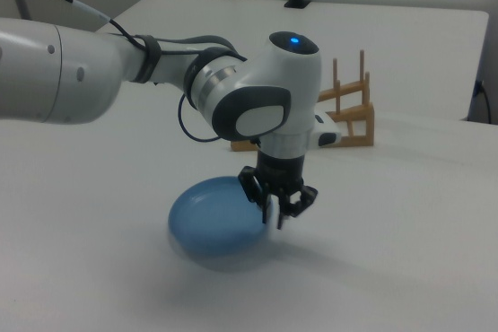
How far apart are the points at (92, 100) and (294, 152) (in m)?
0.333
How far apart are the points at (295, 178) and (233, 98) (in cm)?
21.6
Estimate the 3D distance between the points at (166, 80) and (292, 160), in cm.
22.4
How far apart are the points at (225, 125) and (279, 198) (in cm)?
23.2
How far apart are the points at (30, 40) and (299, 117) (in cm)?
38.1
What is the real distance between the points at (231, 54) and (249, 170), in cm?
23.1
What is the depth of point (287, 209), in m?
0.904
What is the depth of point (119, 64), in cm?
62.1
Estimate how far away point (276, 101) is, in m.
0.709
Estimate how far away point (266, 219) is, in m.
0.941
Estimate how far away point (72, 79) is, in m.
0.566
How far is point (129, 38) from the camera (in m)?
0.707
